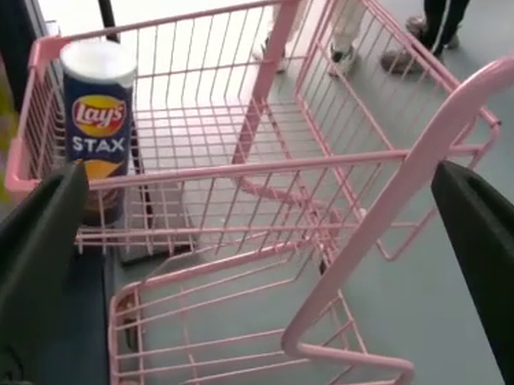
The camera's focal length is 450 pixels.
the white lid broader than 3 centimetres
Return a boolean. -> True
Depth estimate for the white lid, please. Write numbers in words. -> Forty centimetres
